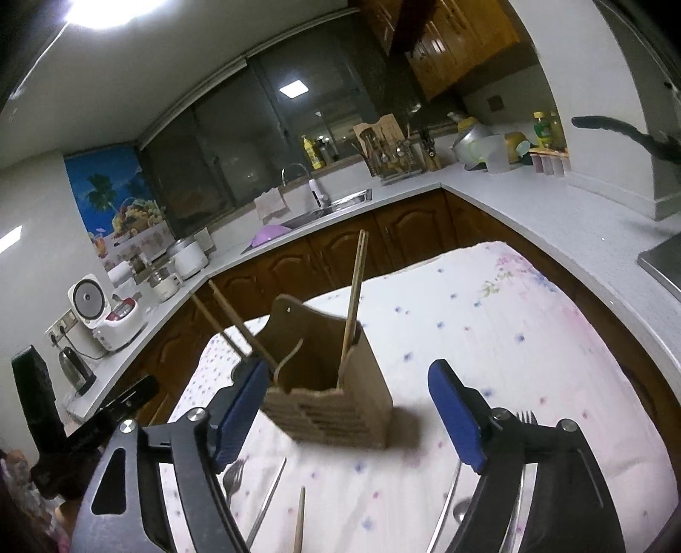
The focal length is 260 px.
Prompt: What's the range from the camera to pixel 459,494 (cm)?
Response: ~17.9 centimetres

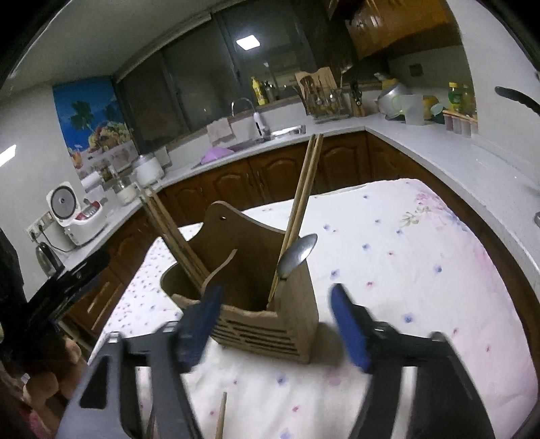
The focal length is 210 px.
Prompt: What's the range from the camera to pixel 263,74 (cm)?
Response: ~140.6 centimetres

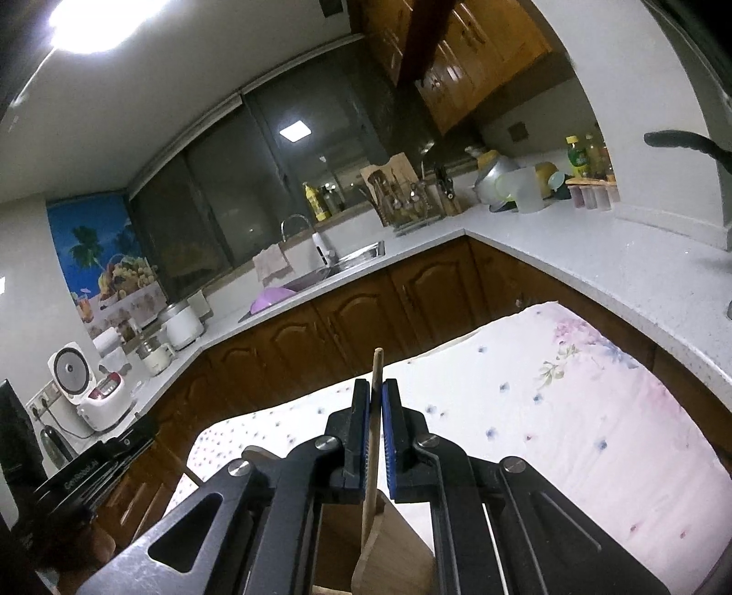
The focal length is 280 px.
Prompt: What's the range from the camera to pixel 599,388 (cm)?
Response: ~24.6 centimetres

